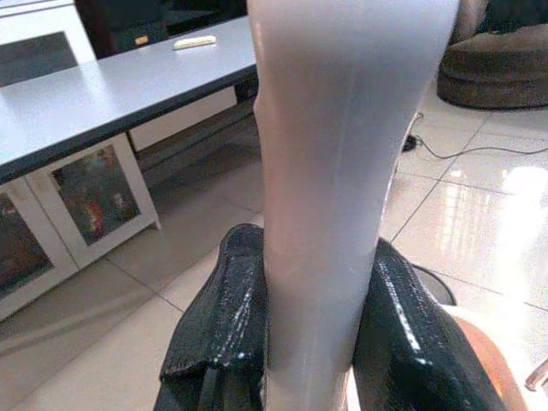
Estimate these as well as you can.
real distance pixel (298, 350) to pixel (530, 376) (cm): 46.4
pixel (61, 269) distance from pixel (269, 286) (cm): 132.2
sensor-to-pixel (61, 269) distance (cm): 118.9
